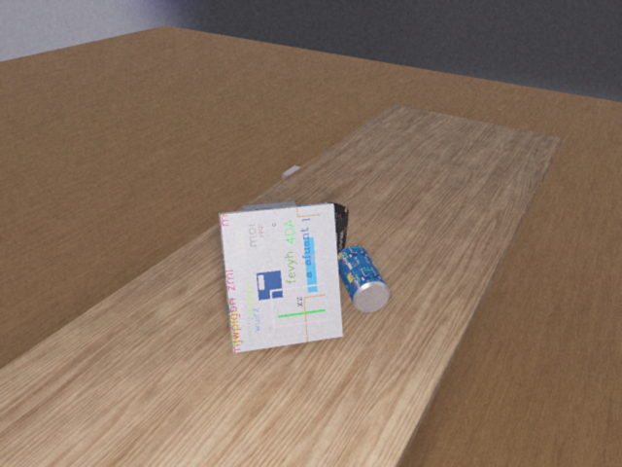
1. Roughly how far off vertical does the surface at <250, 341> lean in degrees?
25
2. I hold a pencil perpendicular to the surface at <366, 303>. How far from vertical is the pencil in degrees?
90
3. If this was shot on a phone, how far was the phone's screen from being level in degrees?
59
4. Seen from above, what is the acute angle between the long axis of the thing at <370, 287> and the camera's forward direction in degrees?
15
